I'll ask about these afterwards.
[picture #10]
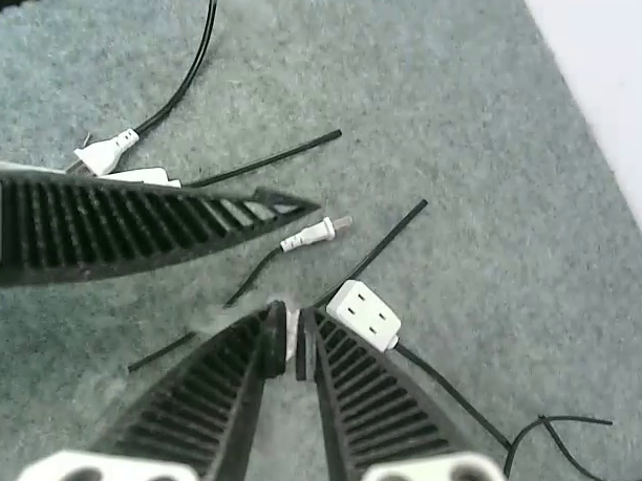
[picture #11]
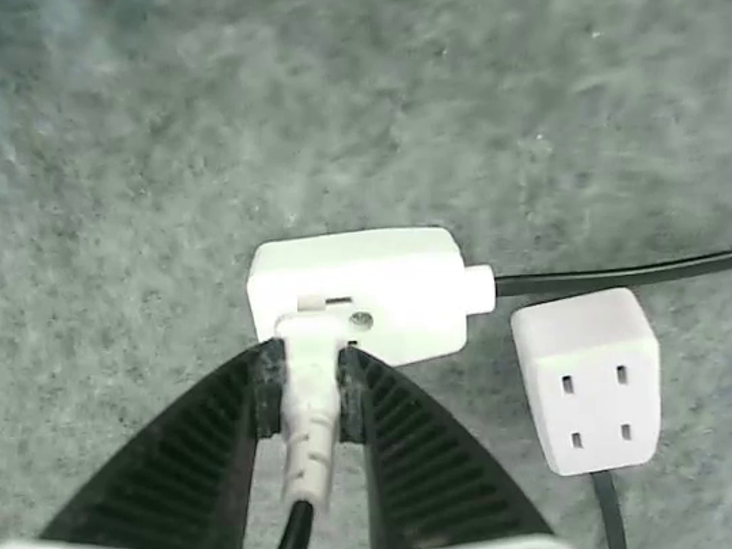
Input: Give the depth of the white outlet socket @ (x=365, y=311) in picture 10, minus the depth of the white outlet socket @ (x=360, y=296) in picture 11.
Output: 18.2 centimetres.
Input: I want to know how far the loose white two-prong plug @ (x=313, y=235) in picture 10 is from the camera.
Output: 33.9 centimetres.
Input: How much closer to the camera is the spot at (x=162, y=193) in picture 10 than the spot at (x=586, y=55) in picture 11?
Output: 3.3 centimetres.
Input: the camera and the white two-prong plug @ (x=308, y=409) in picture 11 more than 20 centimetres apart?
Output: No.
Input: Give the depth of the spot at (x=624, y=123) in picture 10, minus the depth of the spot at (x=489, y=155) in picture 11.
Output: 27.0 centimetres.
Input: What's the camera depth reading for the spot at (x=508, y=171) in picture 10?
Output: 40.5 centimetres.
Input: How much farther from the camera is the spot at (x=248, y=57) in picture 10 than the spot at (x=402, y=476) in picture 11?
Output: 26.0 centimetres.
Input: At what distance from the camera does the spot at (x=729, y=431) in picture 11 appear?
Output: 18.6 centimetres.
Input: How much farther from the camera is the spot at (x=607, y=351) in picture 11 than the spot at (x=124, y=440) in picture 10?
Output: 6.0 centimetres.
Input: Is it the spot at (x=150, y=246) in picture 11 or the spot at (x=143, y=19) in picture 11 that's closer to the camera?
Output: The spot at (x=143, y=19) in picture 11.
